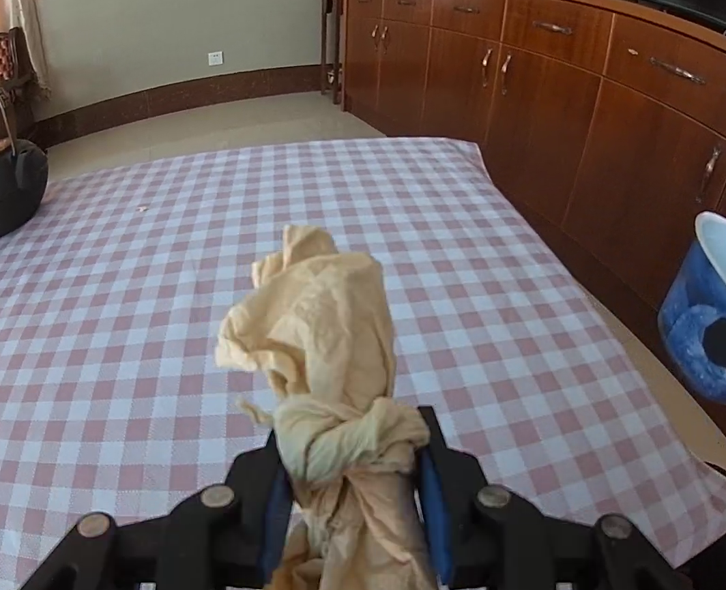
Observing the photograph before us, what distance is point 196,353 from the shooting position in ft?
0.774

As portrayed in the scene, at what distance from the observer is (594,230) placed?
0.962 metres

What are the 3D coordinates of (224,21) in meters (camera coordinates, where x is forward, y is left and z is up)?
(1.989, 0.801, 1.632)

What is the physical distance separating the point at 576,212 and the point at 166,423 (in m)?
1.095

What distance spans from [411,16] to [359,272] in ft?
5.466

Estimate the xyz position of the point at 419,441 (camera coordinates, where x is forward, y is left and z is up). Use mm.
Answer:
(97, -14, -36)

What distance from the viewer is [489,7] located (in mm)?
1019

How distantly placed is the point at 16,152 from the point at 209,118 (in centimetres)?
202.2

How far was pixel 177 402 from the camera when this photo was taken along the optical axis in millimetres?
209

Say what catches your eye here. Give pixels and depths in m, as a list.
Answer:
- checked tablecloth (106,325): 0.250 m

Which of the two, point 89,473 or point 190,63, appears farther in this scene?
point 190,63

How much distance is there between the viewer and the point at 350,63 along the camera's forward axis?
1934 mm

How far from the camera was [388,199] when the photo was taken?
0.388m

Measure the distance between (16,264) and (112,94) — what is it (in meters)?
2.342

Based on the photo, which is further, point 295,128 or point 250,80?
point 250,80

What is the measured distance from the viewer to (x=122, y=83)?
195.1cm

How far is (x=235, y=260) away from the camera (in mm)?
307

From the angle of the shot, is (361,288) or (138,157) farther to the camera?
(138,157)
